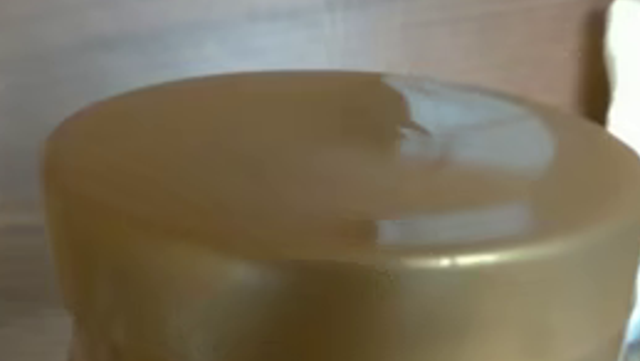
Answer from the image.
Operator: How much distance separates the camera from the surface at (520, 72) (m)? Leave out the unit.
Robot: 0.380
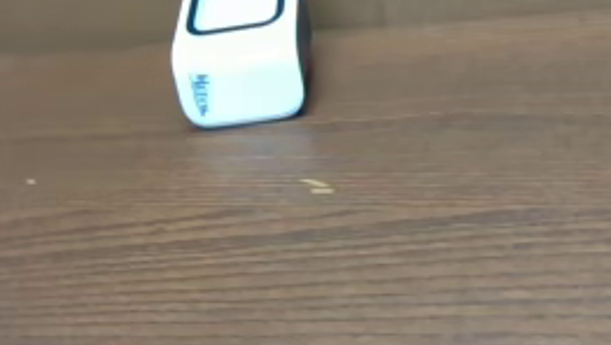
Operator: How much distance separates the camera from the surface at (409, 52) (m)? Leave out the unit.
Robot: 0.589
